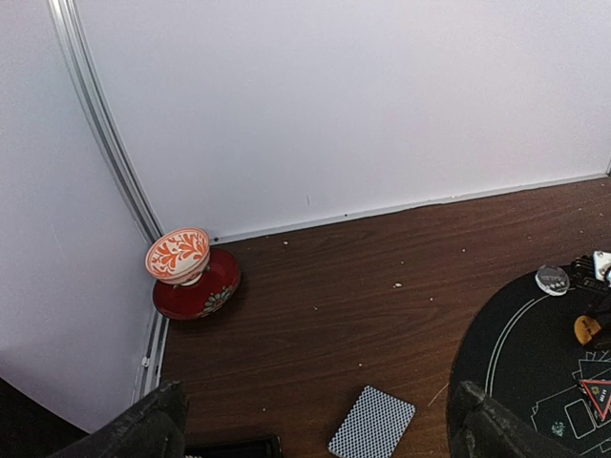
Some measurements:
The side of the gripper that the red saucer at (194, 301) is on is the left.
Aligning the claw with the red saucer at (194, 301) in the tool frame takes 19.8 cm to the left and 20.8 cm down.
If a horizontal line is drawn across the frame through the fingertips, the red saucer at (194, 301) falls above it.
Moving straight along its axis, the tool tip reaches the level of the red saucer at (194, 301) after 34.1 cm.
